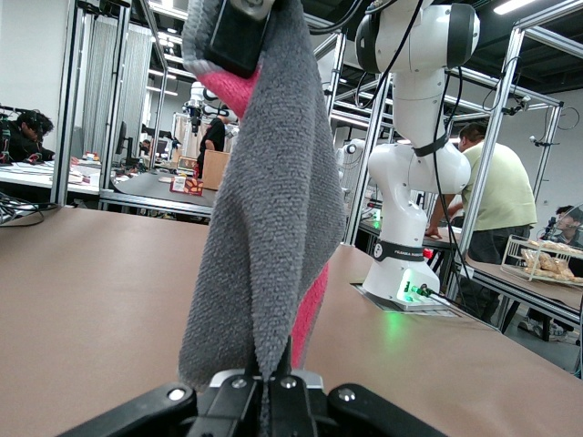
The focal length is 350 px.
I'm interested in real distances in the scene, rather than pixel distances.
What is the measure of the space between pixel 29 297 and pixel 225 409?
629 mm

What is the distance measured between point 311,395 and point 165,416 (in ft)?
0.152

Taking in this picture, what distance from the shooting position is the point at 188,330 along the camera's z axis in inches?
5.89

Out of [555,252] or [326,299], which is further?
[555,252]

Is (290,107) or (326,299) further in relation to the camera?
(326,299)

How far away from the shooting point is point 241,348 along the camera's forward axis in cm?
14.6

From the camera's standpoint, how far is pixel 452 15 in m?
0.603

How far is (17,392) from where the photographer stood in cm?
36.6

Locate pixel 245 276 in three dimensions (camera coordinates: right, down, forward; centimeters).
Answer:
(-2.0, 2.2, 14.5)

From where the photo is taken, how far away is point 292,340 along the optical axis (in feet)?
0.536

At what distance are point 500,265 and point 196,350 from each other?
2256 millimetres

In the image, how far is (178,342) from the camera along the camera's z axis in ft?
1.705

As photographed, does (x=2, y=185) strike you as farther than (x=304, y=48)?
Yes

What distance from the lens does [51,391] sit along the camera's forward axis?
0.376 m

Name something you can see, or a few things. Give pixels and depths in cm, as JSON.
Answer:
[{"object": "towel", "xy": [263, 191], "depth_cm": 14.0}]

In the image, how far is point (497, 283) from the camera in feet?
5.364

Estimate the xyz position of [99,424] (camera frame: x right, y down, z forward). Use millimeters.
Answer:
(-53, 55, 95)

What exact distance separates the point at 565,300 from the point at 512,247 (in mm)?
525
